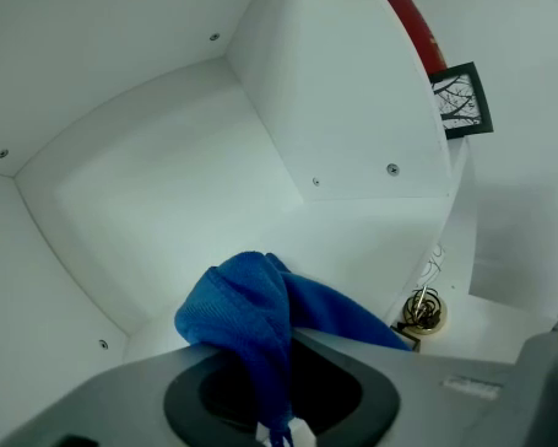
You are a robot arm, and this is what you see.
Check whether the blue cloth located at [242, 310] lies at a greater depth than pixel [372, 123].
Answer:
Nope
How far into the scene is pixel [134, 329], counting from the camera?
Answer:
22.0 centimetres, roughly.
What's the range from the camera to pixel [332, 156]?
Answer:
I'd say 24.7 centimetres.
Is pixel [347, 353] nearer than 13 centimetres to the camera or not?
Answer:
Yep
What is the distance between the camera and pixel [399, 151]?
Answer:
It's roughly 17.6 centimetres from the lens.
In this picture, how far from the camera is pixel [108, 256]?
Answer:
Roughly 20.4 centimetres from the viewpoint.
